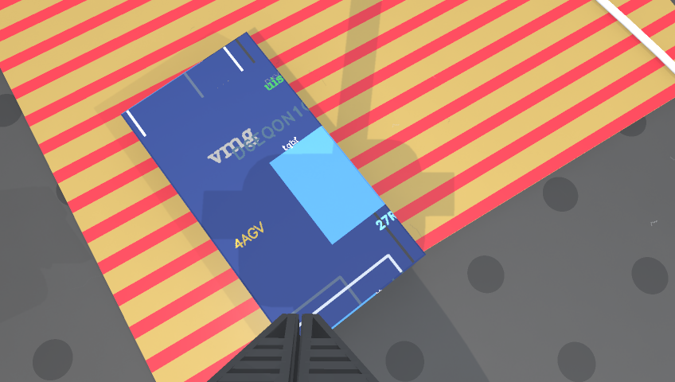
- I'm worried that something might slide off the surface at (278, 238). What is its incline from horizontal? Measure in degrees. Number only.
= 0
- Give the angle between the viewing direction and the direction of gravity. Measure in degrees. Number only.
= 14
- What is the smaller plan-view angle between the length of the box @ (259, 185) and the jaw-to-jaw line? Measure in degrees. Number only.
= 52
